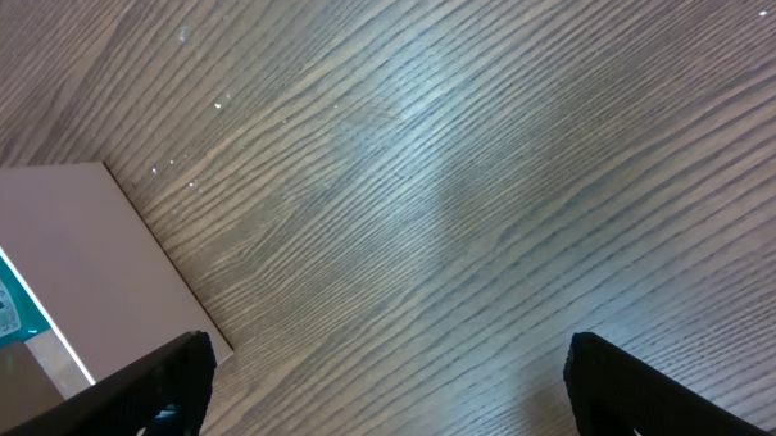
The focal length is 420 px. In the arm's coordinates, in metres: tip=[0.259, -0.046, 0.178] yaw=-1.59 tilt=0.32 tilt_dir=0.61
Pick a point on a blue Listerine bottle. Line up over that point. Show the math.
Blue Listerine bottle: pixel (12, 321)
Going straight down, the gripper lands at: (439, 209)
Error right in the image ≈ -0.314 m
Error up in the image ≈ -0.092 m
Image right, in the arm's axes = (cos(yaw), sin(yaw)) = (cos(-1.59), sin(-1.59)) = (-0.019, -1.000)
Image up, in the arm's axes = (-sin(yaw), cos(yaw)) = (1.000, -0.019)
Move = error right × image right + error up × image up = -0.314 × (-0.019, -1.000) + (-0.092) × (1.000, -0.019) = (-0.086, 0.316) m
Target = tip + move = (0.259, -0.046) + (-0.086, 0.316) = (0.173, 0.270) m
Length of the move = √((-0.086)² + 0.316²) = 0.327 m
Already lined up (within 0.02 m)? 0.327 ≥ 0.02, so no
